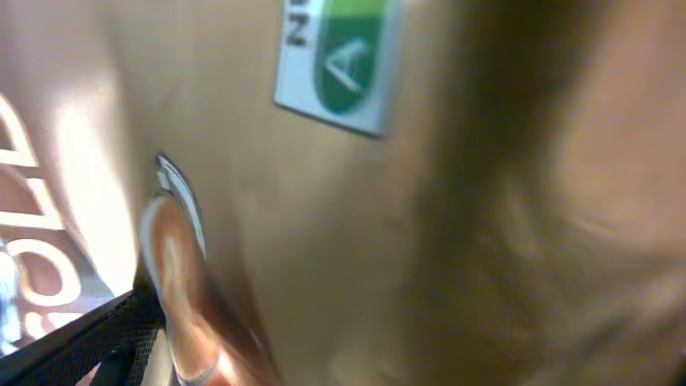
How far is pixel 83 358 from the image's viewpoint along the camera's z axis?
7.1 centimetres

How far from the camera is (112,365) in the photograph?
0.086 metres

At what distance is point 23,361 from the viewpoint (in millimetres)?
60

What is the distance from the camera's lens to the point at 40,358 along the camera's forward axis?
0.202ft

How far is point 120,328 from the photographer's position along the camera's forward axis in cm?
8.4

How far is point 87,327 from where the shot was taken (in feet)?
0.240
